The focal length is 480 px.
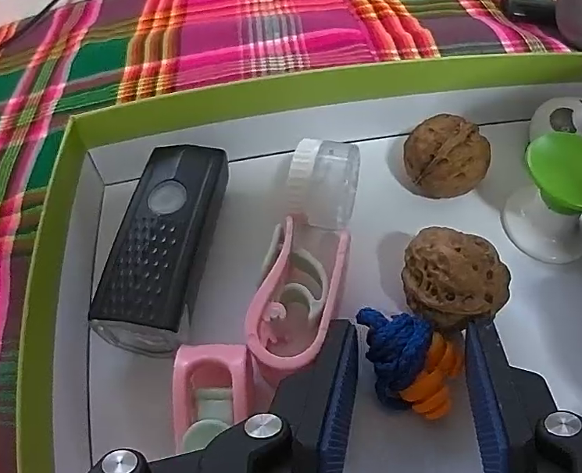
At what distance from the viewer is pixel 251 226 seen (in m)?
0.161

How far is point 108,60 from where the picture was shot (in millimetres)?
239

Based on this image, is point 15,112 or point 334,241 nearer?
point 334,241

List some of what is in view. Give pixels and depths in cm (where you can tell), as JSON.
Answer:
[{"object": "black lamp", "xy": [160, 242], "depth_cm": 13.3}, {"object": "clear jar", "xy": [324, 179]}, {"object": "wrinkled walnut", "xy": [453, 277], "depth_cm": 11.6}]

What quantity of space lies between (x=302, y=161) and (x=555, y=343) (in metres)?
0.094

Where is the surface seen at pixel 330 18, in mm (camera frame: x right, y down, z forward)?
(18, -119, 245)

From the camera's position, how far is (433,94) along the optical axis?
0.542ft

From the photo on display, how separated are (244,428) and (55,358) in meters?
0.065

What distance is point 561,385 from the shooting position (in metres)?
0.118

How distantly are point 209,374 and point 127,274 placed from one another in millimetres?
36

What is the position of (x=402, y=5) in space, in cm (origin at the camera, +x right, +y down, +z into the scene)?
(6.0, -13.5, 25.3)

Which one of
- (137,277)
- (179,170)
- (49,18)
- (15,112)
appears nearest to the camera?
(137,277)

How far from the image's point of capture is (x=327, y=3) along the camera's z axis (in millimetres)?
259

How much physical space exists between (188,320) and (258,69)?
0.438ft

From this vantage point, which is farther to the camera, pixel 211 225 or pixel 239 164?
pixel 239 164

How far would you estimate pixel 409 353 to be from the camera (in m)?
0.110

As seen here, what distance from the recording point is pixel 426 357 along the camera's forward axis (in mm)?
113

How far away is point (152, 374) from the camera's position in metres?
0.133
